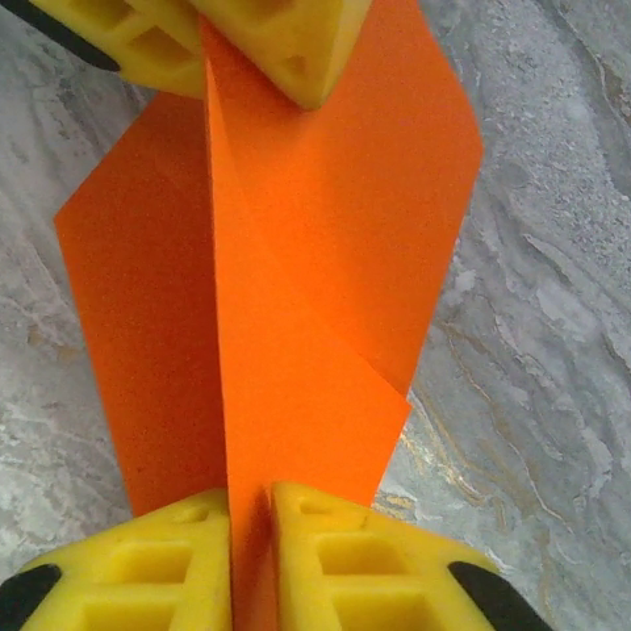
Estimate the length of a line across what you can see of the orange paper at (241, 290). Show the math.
Physical size ~ 9.6 cm
Endpoints: (61, 238), (421, 343)
Apparent size = sqrt((421 - 61)**2 + (343 - 238)**2) = 375 px
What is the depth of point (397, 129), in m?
0.130
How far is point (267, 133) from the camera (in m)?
0.098
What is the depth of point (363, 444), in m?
0.119
